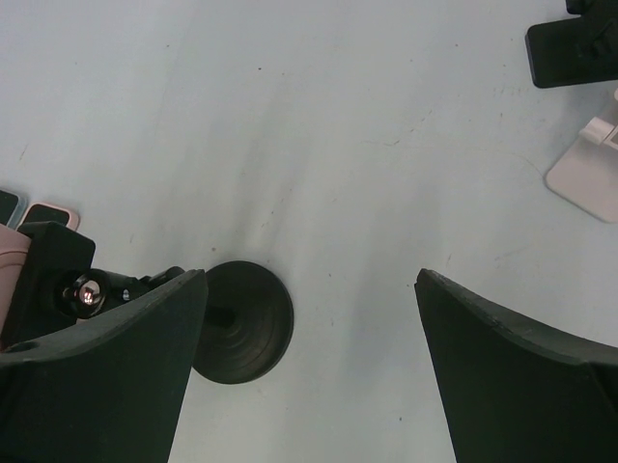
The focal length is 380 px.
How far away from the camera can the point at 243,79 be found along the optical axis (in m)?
0.448

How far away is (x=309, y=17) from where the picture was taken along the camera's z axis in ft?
1.481

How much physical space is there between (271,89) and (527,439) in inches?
16.71

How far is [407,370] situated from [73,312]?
24.2 centimetres

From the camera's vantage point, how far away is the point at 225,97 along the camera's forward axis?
17.59 inches

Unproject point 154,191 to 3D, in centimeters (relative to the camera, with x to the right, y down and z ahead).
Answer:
(-18.3, -4.9, 43.1)

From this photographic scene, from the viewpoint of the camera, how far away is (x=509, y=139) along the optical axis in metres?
0.345

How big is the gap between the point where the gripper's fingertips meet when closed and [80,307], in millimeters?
124

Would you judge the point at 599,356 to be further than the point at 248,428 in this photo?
No

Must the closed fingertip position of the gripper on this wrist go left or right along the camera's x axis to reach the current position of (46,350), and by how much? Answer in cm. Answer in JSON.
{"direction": "left", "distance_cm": 4.9}

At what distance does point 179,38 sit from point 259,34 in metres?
0.118

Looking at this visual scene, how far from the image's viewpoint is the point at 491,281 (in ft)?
1.025

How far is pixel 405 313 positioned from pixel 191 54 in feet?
1.359

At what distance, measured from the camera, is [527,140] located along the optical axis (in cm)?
34.0

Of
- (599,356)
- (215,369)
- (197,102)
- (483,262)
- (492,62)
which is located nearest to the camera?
(599,356)

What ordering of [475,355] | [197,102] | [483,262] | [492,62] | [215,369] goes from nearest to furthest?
[475,355]
[483,262]
[215,369]
[492,62]
[197,102]

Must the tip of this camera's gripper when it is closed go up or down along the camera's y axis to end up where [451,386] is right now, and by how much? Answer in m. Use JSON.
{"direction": "down", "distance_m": 0.029}

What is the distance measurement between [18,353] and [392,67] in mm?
412

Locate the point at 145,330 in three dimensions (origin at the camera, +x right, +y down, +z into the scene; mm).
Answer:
(-43, 24, 95)

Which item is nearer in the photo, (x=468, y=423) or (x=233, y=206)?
(x=468, y=423)

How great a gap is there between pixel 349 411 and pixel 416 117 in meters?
0.281

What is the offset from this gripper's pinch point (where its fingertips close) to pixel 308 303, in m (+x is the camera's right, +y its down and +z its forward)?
(-0.003, 0.047, 0.197)

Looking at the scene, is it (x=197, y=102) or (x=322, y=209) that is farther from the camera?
(x=197, y=102)

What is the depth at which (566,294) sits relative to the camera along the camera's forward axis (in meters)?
0.295

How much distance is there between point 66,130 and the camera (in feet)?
1.644

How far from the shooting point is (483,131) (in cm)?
35.3

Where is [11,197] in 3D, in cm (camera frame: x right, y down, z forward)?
(-38.2, -4.7, 47.2)
